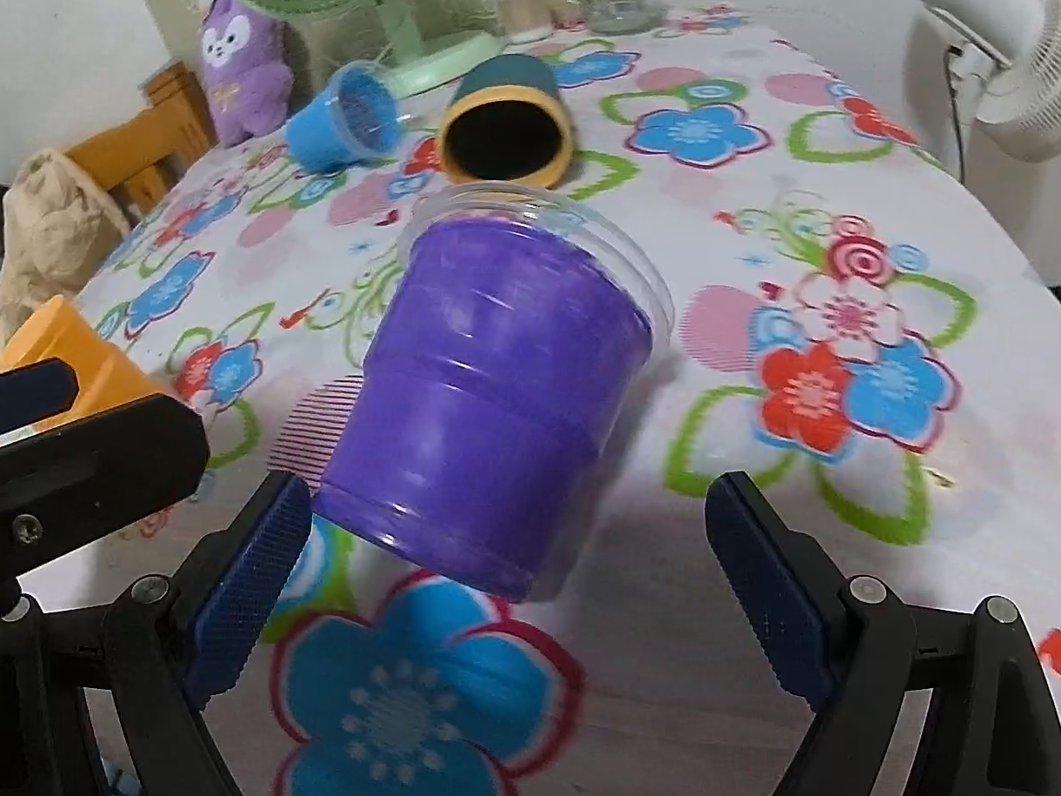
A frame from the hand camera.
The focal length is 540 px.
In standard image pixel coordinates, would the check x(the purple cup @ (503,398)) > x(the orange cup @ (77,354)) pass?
yes

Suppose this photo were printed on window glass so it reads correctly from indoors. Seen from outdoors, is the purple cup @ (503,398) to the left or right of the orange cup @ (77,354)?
left

